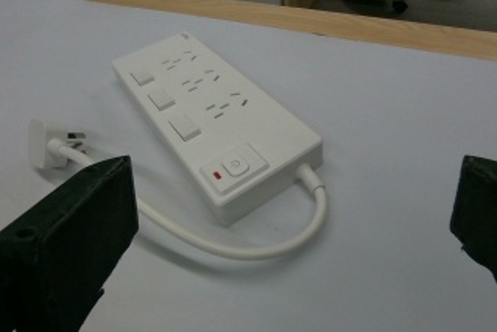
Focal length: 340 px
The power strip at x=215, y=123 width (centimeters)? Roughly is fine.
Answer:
8 centimeters
